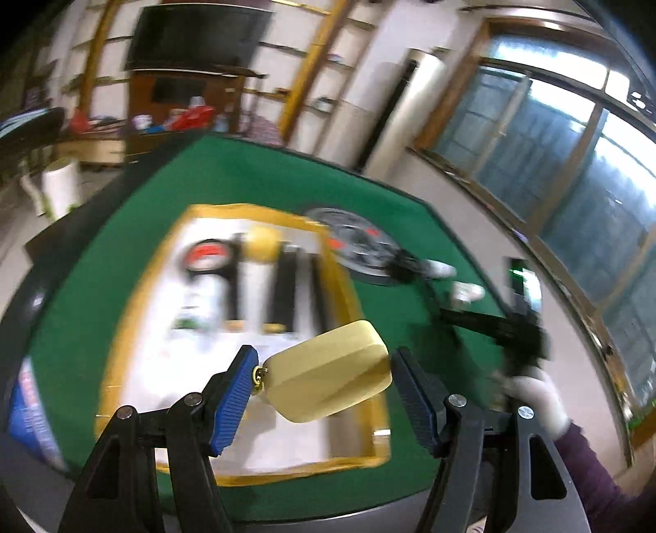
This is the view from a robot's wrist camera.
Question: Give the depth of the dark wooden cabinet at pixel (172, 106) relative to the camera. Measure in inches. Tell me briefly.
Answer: The distance from the camera to the dark wooden cabinet at pixel (172, 106) is 59.4 inches.

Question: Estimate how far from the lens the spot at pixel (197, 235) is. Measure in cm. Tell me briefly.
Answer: The camera is separated from the spot at pixel (197, 235) by 27.6 centimeters.

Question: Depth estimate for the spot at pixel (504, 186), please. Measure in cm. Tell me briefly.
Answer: Along the camera's viewing axis, the spot at pixel (504, 186) is 127.2 centimeters out.

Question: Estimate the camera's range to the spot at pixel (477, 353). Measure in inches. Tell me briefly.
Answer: Seen from the camera, the spot at pixel (477, 353) lies at a depth of 14.1 inches.

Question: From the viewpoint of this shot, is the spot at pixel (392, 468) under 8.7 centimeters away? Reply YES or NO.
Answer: NO

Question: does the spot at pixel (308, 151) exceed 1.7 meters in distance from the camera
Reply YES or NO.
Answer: YES

